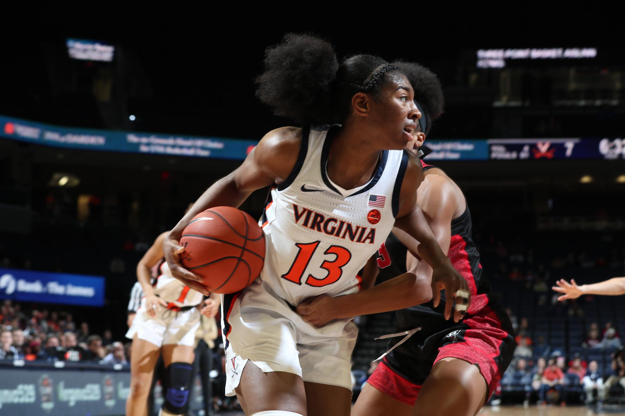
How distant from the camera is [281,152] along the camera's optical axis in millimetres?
2445

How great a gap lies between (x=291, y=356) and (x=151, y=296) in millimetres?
3099

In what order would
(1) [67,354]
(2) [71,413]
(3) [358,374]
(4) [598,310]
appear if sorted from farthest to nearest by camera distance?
(4) [598,310], (3) [358,374], (1) [67,354], (2) [71,413]

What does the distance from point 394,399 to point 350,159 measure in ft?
3.84

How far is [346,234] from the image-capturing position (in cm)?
251

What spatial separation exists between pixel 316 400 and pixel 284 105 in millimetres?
1174

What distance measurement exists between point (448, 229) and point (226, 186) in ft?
3.05

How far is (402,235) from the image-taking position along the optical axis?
2783mm

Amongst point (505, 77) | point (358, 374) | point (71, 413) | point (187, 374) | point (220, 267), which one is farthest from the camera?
point (505, 77)

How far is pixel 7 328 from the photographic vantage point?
9570 millimetres

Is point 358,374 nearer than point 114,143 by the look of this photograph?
Yes

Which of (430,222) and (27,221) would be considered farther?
(27,221)

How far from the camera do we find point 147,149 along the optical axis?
69.7 feet

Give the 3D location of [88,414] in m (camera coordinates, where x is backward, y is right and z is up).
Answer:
(-8.25, -2.79, -2.58)

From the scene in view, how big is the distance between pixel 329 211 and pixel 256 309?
49 cm

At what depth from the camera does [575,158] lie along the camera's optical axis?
2058 cm

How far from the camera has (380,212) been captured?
252 centimetres

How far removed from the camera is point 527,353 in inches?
596

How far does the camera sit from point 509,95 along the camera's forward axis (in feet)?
80.3

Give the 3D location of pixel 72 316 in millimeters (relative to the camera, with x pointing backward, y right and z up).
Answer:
(-19859, -7181, -3260)

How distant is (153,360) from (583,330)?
14475 millimetres

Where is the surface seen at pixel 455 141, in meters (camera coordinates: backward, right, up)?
(-20.98, 4.52, 2.10)

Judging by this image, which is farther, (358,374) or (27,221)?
(27,221)
